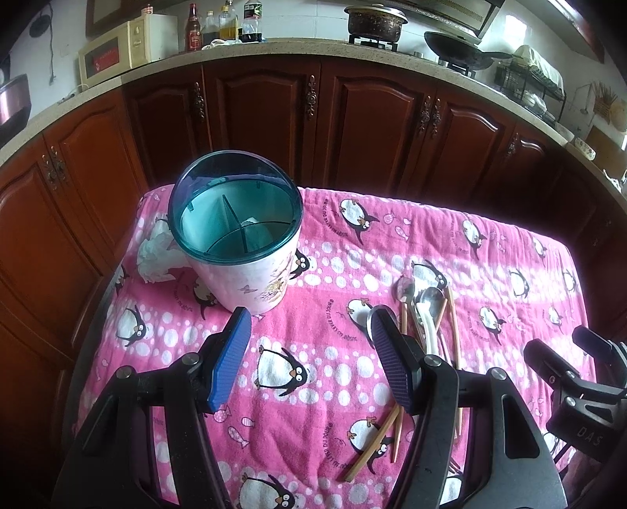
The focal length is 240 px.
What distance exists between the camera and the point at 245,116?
0.737m

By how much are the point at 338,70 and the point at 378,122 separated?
232 mm

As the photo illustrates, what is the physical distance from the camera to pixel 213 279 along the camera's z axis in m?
0.193

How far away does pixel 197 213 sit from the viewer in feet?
0.737

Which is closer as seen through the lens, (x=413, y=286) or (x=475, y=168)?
(x=413, y=286)

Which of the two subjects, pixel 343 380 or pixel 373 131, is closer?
pixel 343 380

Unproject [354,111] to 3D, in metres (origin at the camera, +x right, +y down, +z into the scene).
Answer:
(0.150, -0.494, 0.709)

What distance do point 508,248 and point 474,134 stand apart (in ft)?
2.177

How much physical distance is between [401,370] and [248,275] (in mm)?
142

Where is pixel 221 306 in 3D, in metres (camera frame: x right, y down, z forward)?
(-0.104, 0.059, 0.266)

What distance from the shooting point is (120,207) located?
0.783 meters

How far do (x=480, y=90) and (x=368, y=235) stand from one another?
0.796m

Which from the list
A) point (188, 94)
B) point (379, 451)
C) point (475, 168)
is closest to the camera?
point (379, 451)

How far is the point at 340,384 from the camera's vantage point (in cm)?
21.4

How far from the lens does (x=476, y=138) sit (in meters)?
0.696

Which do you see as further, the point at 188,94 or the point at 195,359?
the point at 188,94

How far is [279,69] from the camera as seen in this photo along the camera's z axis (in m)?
0.604

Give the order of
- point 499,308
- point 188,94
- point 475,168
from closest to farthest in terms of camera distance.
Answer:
point 499,308 → point 188,94 → point 475,168

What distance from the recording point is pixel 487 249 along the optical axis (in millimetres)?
315

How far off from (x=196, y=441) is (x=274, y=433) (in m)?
0.179

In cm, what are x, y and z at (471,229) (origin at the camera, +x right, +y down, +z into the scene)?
(25.0, -4.1, 31.3)

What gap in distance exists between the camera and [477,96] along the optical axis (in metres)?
0.571

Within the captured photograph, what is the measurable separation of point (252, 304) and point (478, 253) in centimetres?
33.7
